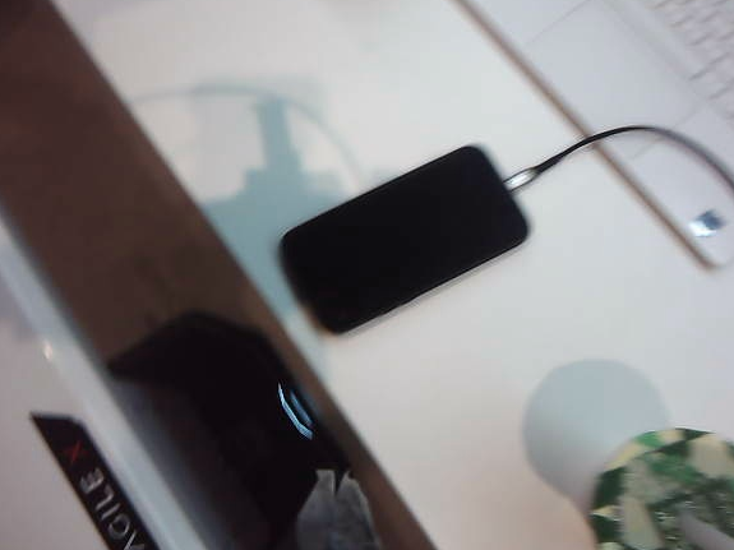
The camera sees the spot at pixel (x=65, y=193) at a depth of 1.24 m.
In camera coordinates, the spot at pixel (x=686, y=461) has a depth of 0.28 m.
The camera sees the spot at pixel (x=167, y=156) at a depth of 0.43 m.
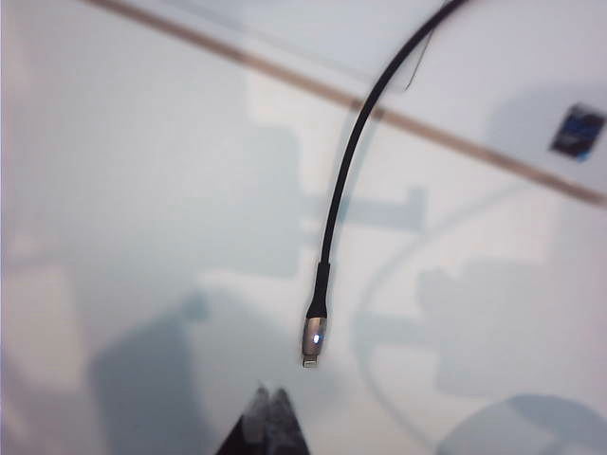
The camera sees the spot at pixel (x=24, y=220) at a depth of 0.21 m.
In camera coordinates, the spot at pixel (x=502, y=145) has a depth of 0.17 m.
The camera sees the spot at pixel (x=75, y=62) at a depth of 0.19 m.
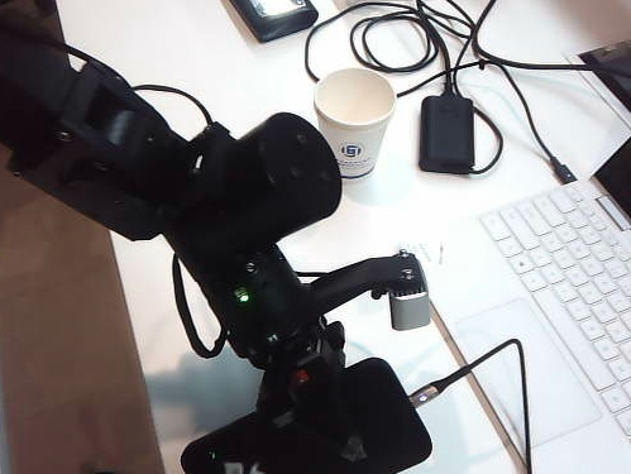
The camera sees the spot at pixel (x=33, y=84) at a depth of 0.26 m.
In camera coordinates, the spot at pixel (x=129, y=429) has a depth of 1.19 m.
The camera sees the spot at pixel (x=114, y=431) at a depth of 1.19 m.
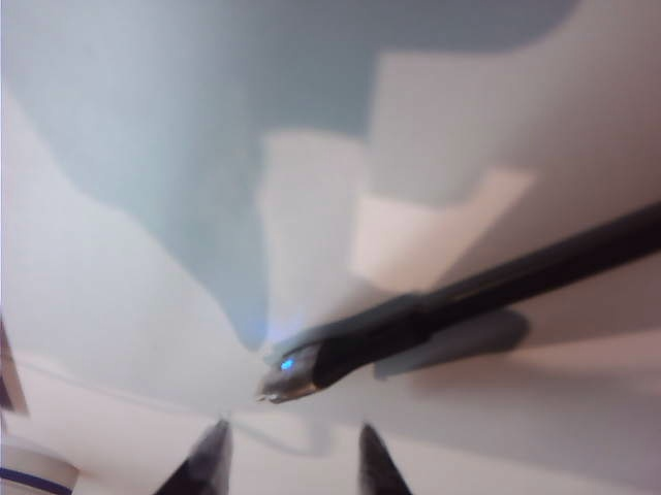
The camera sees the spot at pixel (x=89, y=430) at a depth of 0.21 m.
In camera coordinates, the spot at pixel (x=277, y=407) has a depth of 0.14 m.
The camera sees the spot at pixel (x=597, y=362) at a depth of 0.09 m.
